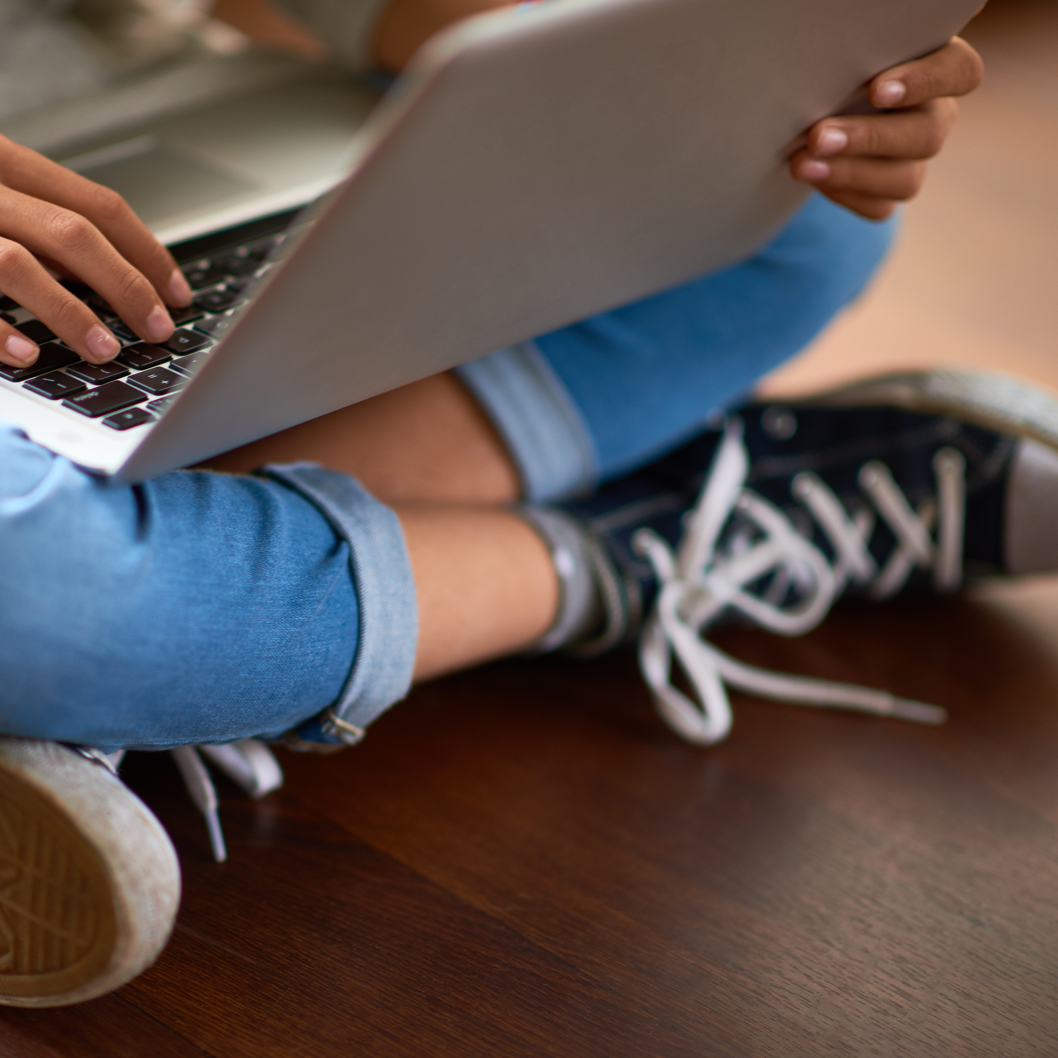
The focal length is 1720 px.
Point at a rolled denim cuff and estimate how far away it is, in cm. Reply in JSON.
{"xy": [373, 603], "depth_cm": 64.2}
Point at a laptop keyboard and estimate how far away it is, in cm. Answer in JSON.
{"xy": [138, 359], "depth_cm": 61.3}
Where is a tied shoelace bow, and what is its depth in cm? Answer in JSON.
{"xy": [787, 579], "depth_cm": 79.2}
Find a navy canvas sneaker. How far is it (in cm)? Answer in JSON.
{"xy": [842, 524], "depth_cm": 80.2}
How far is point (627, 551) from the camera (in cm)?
75.9
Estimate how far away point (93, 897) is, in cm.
56.3
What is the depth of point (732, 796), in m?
0.729
